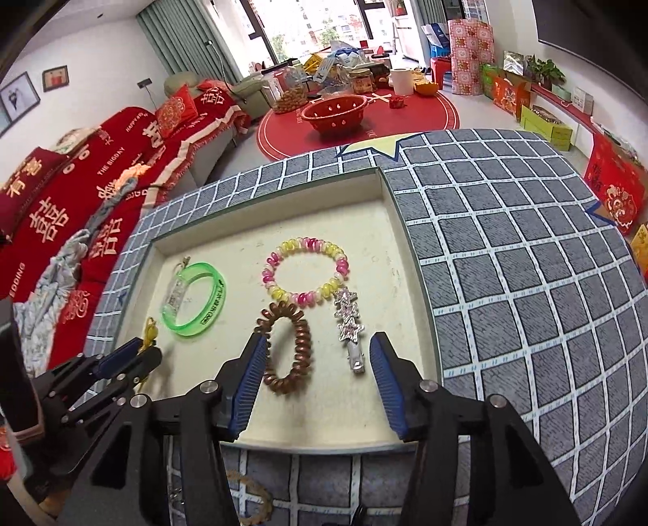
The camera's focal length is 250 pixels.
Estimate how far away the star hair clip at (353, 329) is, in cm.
16.0
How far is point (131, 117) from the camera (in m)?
1.278
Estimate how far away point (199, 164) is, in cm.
127.1
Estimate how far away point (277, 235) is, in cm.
23.5
